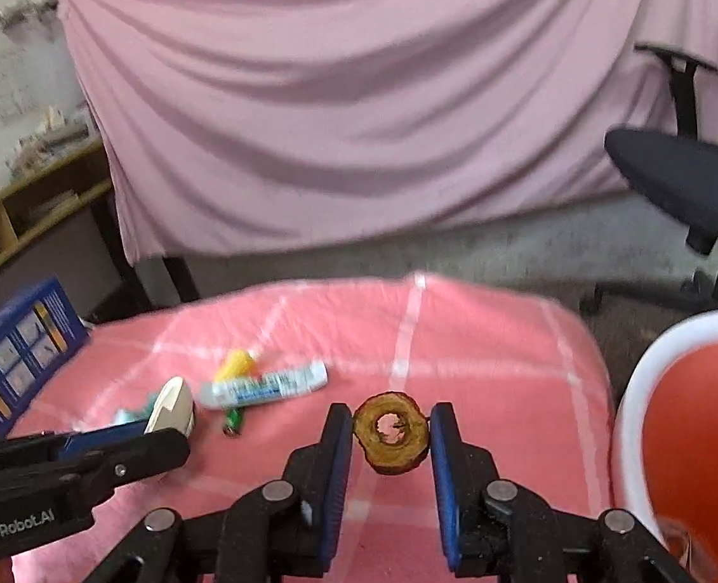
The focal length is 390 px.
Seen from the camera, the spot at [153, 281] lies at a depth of 1.45 meters.
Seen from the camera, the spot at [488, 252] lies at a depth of 1.10 meters.
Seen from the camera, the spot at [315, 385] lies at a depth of 0.23 meters.
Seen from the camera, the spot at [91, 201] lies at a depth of 0.96 meters.
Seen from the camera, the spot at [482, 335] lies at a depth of 0.24 meters.
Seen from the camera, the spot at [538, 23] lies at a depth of 0.67 meters.
